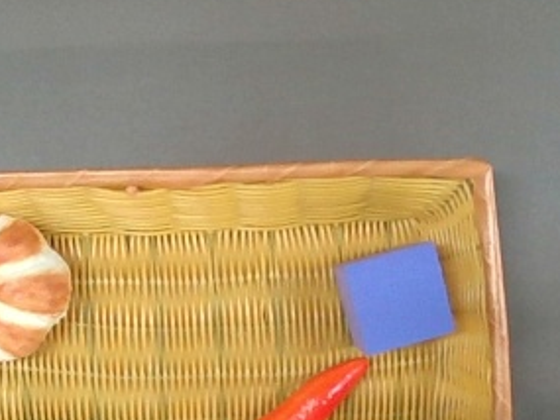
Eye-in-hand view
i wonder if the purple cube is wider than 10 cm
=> No.
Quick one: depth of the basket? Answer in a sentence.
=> From the lens, the basket is about 55.0 cm away.
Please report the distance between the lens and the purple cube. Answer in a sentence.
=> The camera sees the purple cube at a depth of 48.8 cm.
